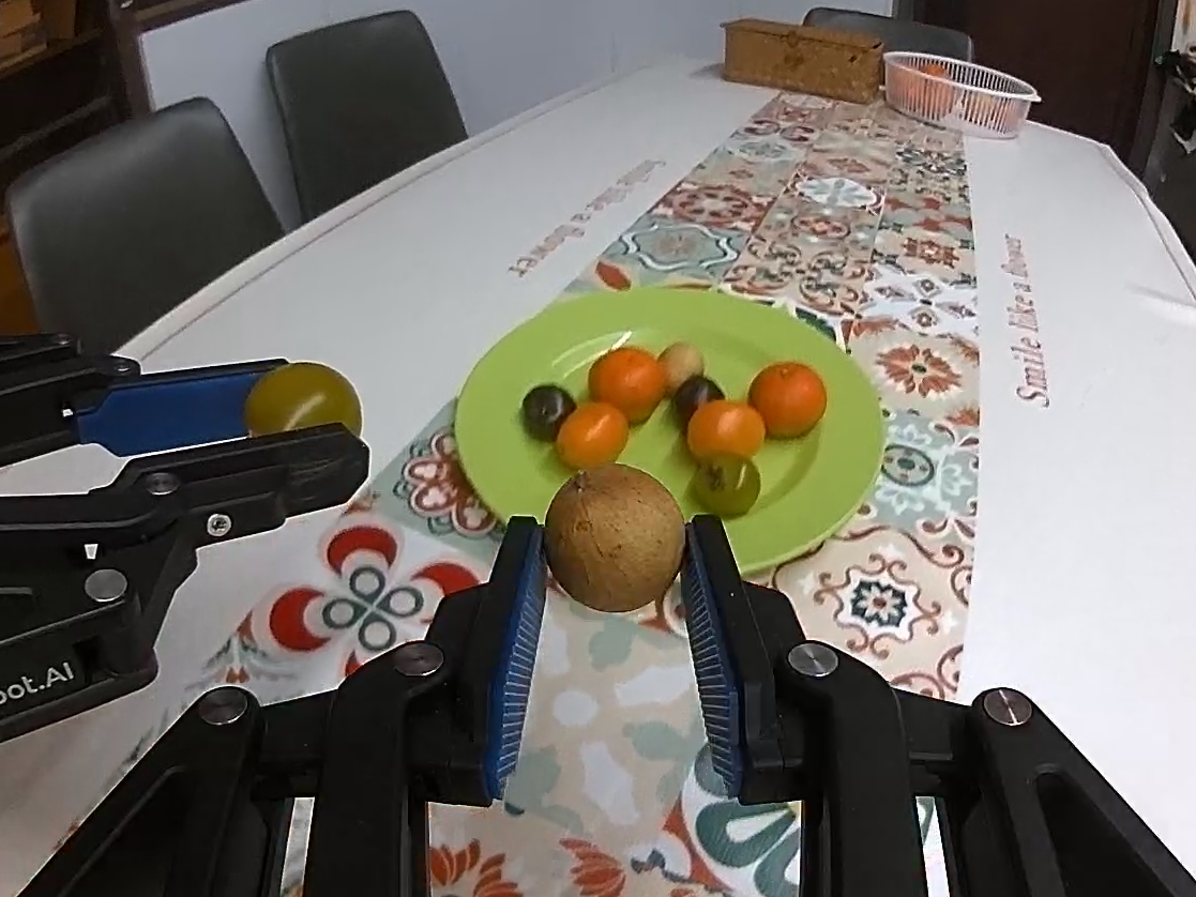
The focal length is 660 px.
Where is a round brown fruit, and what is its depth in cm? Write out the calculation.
Position in the image: (612, 521)
Opposite edges: (615, 465), (615, 611)
Apparent size = 611 - 465 = 146 px
Real size ≈ 2.6 cm
Depth = focal length * real size / apparent size = 660 * 2.6 / 146 = 11.8 cm
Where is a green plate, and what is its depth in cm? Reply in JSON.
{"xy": [815, 479], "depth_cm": 30.2}
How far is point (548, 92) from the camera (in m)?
1.758
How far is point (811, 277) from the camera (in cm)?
48.4
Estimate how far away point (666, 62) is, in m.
1.156
